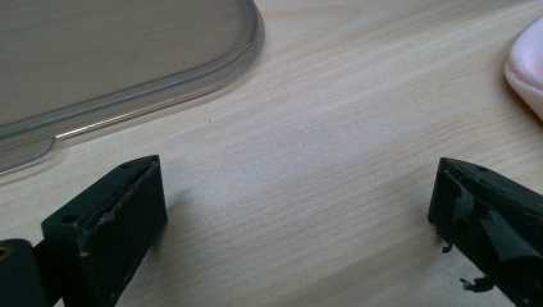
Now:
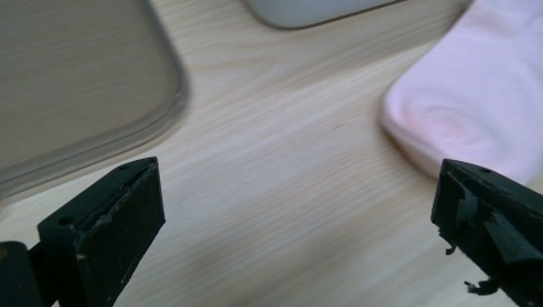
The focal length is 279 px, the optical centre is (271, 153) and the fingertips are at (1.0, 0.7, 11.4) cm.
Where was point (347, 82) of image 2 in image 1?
[456, 35]
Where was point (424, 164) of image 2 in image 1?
out of view
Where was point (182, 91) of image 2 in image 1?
[254, 37]
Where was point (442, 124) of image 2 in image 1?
out of view
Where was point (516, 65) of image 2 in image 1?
out of view
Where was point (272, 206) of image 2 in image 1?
[365, 173]
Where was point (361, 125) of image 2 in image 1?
[478, 86]
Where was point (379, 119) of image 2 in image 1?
[502, 79]
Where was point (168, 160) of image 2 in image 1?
[237, 112]
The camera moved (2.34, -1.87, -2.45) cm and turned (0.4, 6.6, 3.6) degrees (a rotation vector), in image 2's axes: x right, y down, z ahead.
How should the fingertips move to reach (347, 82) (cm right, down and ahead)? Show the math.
Same point in image 1: (456, 35)
Lens distortion: small
With the camera's turn undone = (456, 35) rotated by (-0.4, -6.6, -3.6) degrees = (405, 35)
Disparity in x = 405 − 347 = 58 px
Pixels from centre = 405 − 271 = 134 px
Depth = (focal length × move right − pixels from centre × move ahead) ÷ disparity = (279 × 2.34 − 134 × (-2.45)) ÷ 58 = (652.86 − (-328.3)) ÷ 58 = 981.16 ÷ 58 = 16.9 cm
Right of the camera = (x − centre x) × depth ÷ focal length = (347 − 271) × 16.9 ÷ 279 = 4.6 cm
Down from the camera = (y − centre y) × depth ÷ focal length = (82 − 153) × 16.9 ÷ 279 = -4.3 cm
From the fingertips = (right, down, depth) − fingertips = (4.6, -4.3, 16.9) − (1.0, 0.7, 11.4) = (3.6, -5.0, 5.5) cm
Would the fingertips close on that exact spot? no
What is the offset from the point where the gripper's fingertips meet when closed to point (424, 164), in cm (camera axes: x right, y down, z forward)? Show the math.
Same point in image 1: out of view, so can't triangulate
Estimated depth ≈ 14.6 cm
Right of the camera = (x − centre x) × depth ÷ focal length = (424 − 271) × 14.6 ÷ 279 = 8.0 cm
Down from the camera = (y − centre y) × depth ÷ focal length = (164 − 153) × 14.6 ÷ 279 = 0.6 cm
From the fingertips = (right, down, depth) − fingertips = (8.0, 0.6, 14.6) − (1.0, 0.7, 11.4) = (7.0, -0.1, 3.2) cm
Would the fingertips close on that exact spot? no
